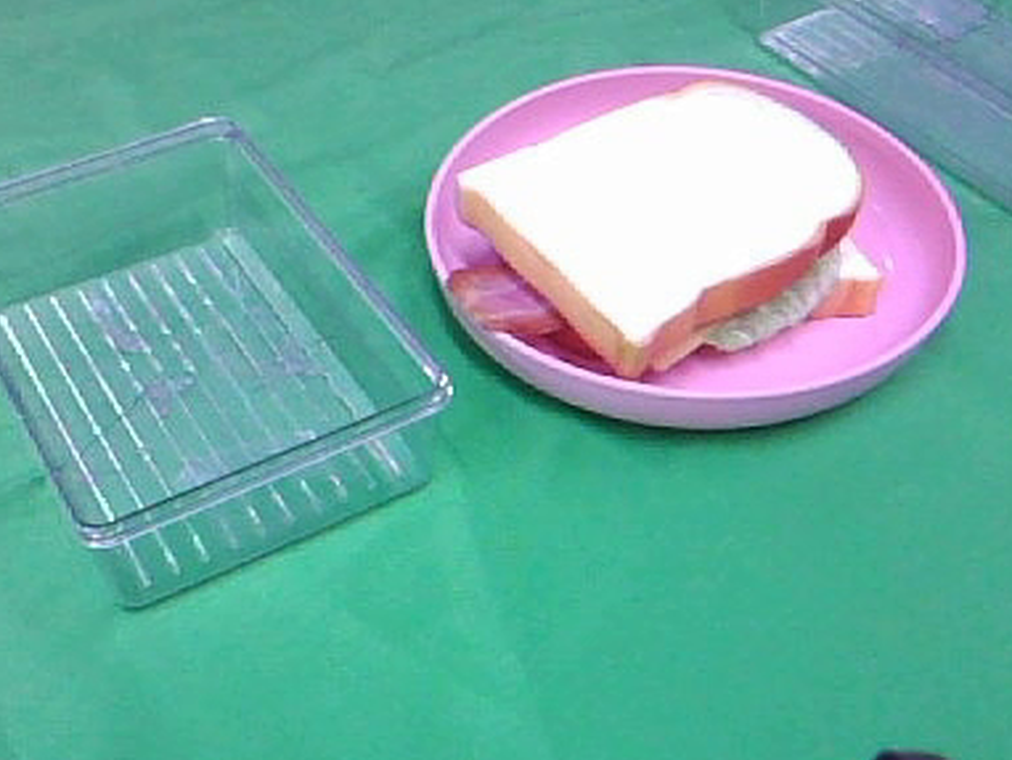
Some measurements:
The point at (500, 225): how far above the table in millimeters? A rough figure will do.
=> 45
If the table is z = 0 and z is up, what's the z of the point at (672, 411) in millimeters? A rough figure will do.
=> 19
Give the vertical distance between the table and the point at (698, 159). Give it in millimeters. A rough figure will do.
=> 48
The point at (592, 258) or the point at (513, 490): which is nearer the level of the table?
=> point at (513, 490)
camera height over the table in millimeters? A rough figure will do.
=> 354
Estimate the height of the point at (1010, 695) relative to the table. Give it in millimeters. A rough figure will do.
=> 0
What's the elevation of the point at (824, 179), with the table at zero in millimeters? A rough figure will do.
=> 50
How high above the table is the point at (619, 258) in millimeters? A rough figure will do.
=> 47
